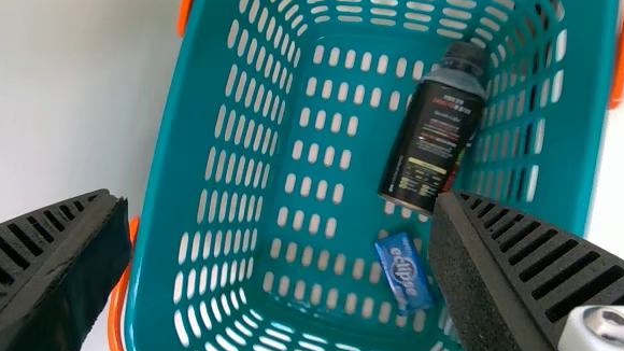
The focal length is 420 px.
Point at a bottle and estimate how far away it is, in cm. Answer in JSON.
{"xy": [436, 132], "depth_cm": 37.6}
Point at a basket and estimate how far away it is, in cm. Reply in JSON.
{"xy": [164, 205], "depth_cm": 27.8}
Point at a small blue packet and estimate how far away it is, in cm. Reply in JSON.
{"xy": [405, 271], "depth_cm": 41.3}
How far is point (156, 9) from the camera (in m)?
0.380
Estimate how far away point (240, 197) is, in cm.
39.2
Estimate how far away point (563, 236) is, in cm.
8.8
